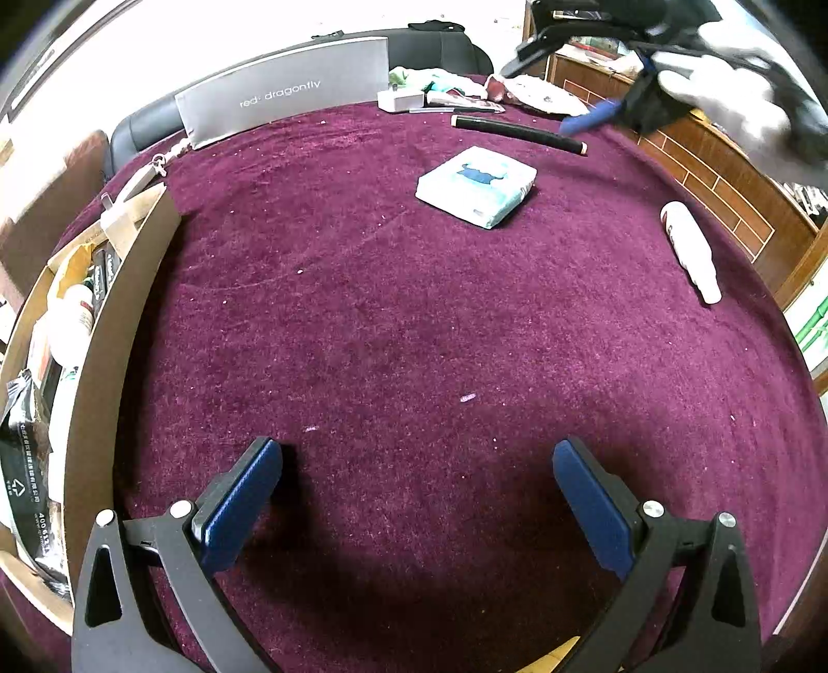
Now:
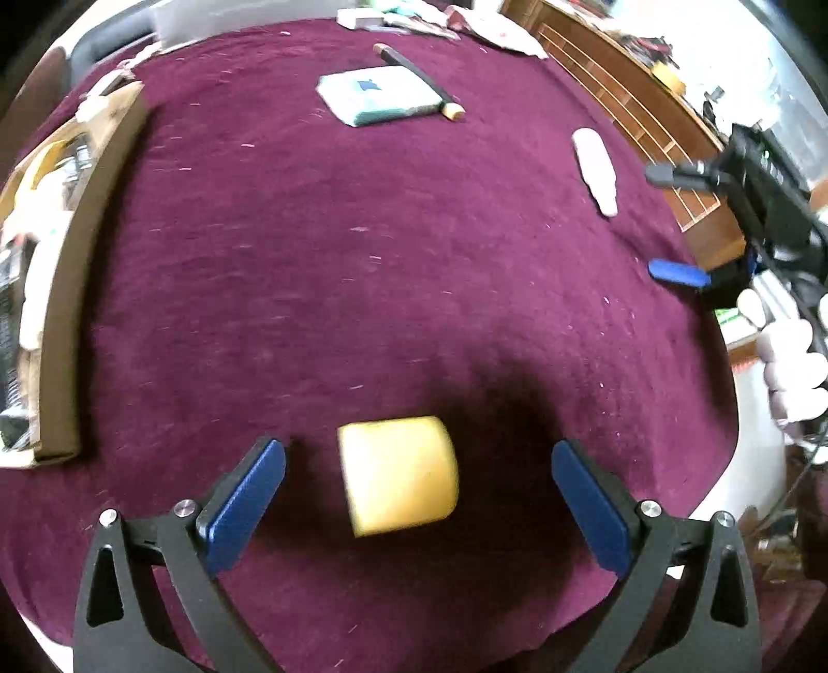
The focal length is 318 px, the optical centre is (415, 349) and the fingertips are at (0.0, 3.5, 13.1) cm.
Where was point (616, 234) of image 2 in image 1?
[722, 324]
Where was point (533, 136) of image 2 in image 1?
[619, 217]
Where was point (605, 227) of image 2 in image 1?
[710, 316]
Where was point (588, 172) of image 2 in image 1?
[683, 254]
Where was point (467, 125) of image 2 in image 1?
[549, 210]
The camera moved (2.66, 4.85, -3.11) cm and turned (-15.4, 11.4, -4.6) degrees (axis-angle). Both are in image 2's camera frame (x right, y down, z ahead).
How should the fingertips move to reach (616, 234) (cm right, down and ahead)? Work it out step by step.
Same point in image 1: (722, 324)
Lens distortion: too large to triangulate
Depth by eye: about 21.0 cm
Right of the camera: about 16.4 cm
Down from the camera: about -9.4 cm
From the fingertips = (right, down, depth) - fingertips = (16.4, -9.4, 21.0) - (0.0, 3.5, 13.1) = (16.4, -12.9, 7.9) cm
Would the fingertips close on that exact spot? no
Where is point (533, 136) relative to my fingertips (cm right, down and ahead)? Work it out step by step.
Same point in image 1: (619, 217)
Lens distortion: too large to triangulate
Depth by eye: about 22.3 cm
Right of the camera: about 10.5 cm
Down from the camera: about -19.0 cm
From the fingertips = (right, down, depth) - fingertips = (10.5, -19.0, 22.3) - (0.0, 3.5, 13.1) = (10.5, -22.5, 9.2) cm
Would the fingertips close on that exact spot? no
